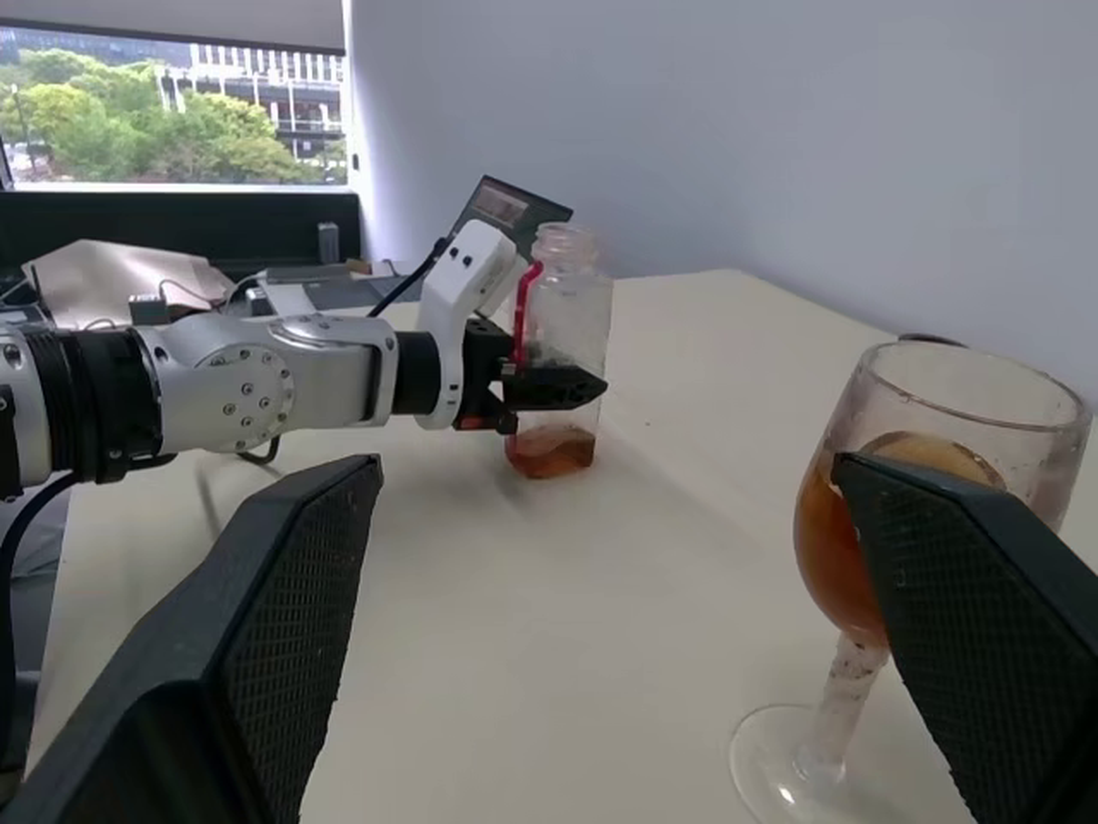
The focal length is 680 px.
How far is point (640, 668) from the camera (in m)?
0.30
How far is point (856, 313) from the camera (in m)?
0.76
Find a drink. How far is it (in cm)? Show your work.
Pixel: (546, 450)
Edges: (508, 452), (592, 452)
Apparent size = 592 - 508 = 84 px
Actual size ~ 5.6 cm
Distance from the camera = focal length * actual size / apparent size = 680 * 5.6 / 84 = 45.3 cm
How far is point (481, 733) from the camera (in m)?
0.27
